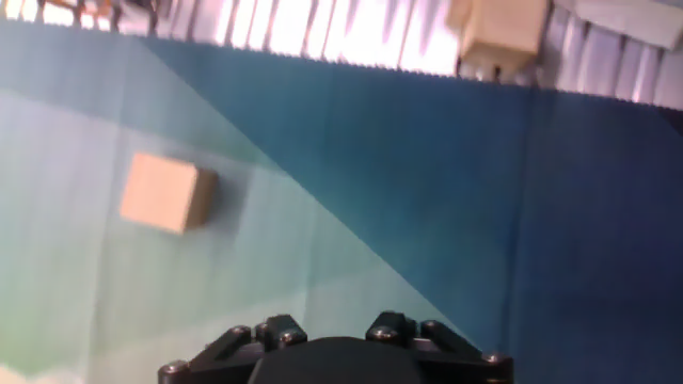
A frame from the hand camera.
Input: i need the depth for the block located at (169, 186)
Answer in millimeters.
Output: 444mm
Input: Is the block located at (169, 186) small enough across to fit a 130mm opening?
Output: yes
